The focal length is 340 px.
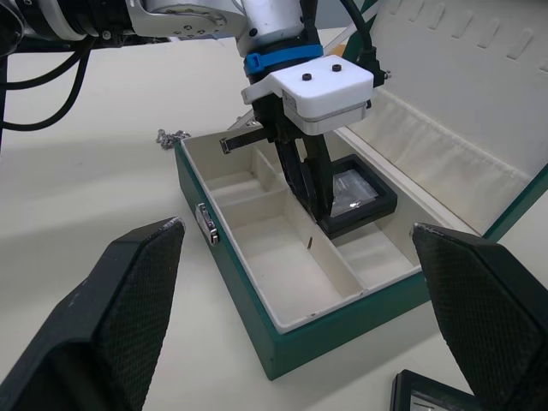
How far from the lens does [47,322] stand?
56 mm

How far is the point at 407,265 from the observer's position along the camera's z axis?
12.28 inches

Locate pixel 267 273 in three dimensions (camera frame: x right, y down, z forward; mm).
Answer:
(-5, 60, 294)

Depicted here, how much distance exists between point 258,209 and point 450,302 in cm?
24.3

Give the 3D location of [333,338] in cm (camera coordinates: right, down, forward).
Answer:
(4.2, 9.3, 23.1)

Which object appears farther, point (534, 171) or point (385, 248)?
point (385, 248)

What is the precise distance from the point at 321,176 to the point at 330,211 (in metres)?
0.033

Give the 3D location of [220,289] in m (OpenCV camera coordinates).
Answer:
(-0.044, 0.072, 0.282)

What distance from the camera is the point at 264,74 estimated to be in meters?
0.229

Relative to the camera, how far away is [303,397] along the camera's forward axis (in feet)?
0.742

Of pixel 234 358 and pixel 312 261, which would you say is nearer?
pixel 234 358

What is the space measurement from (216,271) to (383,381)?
0.157 m

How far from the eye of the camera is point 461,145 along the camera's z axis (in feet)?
0.992

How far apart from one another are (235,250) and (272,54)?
0.449 feet

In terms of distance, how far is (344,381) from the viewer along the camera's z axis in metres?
0.236

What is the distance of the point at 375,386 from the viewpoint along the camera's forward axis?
23.5 centimetres

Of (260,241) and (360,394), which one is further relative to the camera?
(260,241)

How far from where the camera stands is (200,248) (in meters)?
0.312

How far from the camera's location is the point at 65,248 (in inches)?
11.90

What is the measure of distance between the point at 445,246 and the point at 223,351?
204 mm

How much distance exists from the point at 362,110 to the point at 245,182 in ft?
0.686
